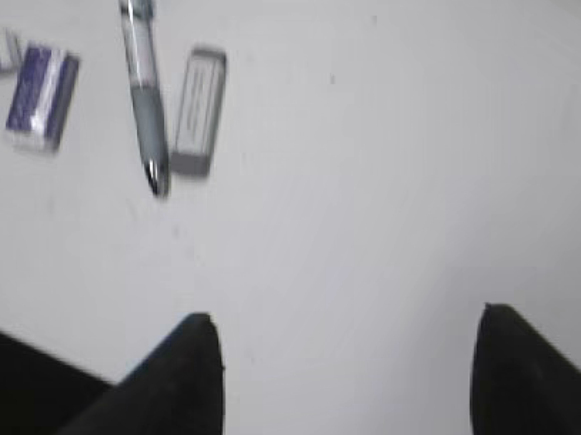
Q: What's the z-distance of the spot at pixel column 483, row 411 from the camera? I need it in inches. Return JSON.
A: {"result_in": 4.3}
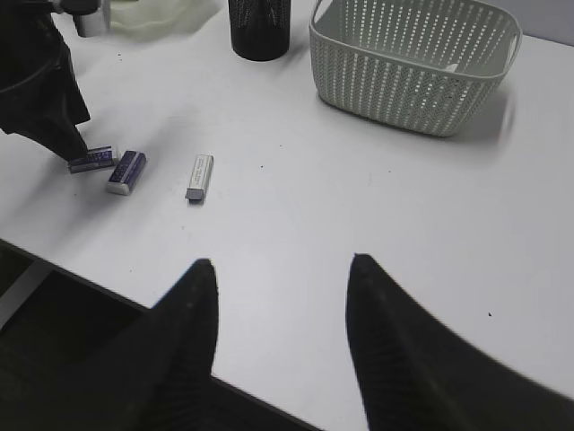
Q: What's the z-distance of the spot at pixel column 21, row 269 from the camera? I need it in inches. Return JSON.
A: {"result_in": 42.3}
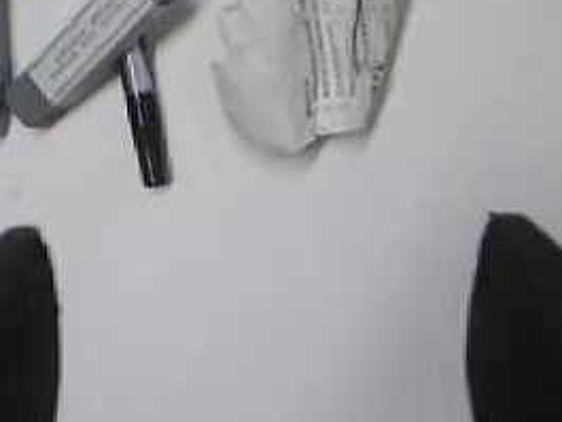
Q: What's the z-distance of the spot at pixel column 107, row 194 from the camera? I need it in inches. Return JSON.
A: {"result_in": 12.0}
